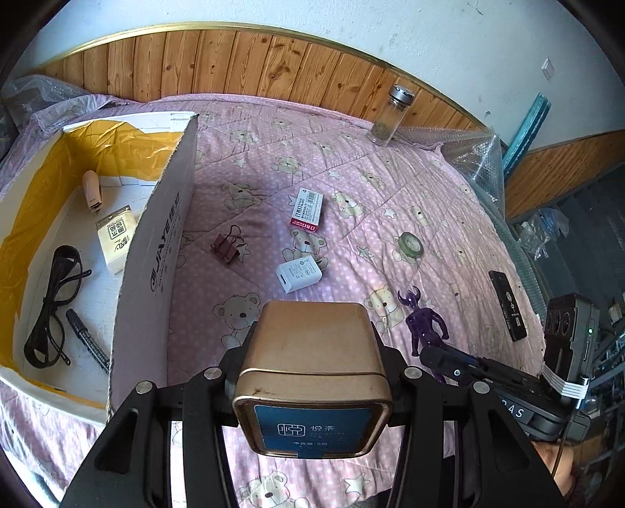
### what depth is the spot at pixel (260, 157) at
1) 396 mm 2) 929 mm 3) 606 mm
1

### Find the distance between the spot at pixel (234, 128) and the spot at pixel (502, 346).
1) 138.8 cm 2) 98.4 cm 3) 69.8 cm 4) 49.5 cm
3

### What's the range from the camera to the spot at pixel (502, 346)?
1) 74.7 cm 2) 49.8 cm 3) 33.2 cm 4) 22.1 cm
3

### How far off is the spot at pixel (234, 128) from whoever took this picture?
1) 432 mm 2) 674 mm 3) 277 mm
1

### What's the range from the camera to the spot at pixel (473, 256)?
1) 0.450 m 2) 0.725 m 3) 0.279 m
1

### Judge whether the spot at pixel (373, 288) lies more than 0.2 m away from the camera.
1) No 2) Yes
2

